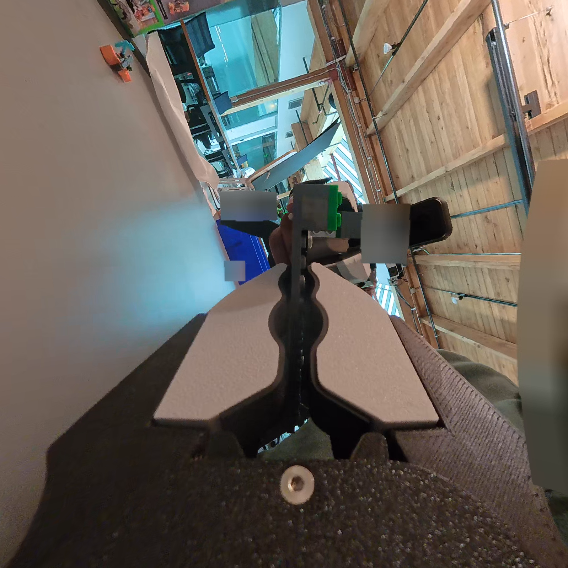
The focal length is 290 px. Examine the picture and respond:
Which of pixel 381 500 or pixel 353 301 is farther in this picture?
pixel 353 301

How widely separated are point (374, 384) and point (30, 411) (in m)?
0.119

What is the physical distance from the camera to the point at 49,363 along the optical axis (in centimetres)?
12.2

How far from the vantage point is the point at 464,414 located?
0.062 meters

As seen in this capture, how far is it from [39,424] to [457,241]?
4.818 metres

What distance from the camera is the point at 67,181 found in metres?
0.179

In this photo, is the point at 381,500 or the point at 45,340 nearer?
the point at 381,500

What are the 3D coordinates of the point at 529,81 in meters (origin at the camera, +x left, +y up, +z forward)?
(-2.157, 1.767, 2.385)

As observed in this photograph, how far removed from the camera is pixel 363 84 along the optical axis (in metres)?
4.695

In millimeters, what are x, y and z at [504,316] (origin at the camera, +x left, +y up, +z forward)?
(-2957, -445, 3601)

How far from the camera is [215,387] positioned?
7.1 cm

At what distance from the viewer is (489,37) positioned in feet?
7.256

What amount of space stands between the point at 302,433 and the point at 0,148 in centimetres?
31.9

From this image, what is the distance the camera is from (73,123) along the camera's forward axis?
211 millimetres

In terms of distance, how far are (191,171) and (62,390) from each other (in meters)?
0.575

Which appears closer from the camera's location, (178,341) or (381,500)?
(381,500)

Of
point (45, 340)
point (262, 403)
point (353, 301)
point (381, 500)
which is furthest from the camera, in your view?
point (45, 340)

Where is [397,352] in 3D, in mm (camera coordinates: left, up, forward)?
(-33, -20, 79)

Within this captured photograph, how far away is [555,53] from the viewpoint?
2136 millimetres

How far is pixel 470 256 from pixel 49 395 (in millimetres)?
4498

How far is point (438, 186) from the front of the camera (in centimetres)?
408.5

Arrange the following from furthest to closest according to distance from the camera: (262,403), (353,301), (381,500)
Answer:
(353,301) → (262,403) → (381,500)

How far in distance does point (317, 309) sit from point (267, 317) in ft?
0.058
